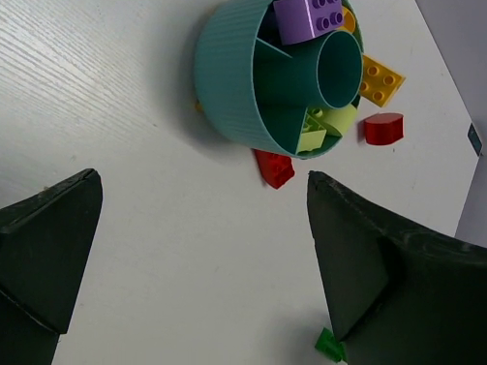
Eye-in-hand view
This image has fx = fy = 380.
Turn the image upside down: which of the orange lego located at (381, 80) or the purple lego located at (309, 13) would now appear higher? the orange lego
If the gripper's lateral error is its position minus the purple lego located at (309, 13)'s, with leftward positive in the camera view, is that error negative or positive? positive
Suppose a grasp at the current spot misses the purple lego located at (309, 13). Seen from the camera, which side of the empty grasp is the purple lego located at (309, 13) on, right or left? right
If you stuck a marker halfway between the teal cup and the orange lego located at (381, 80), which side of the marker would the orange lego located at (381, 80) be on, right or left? right
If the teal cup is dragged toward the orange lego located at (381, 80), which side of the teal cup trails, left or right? left
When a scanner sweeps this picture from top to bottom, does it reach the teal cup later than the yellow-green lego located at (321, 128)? no
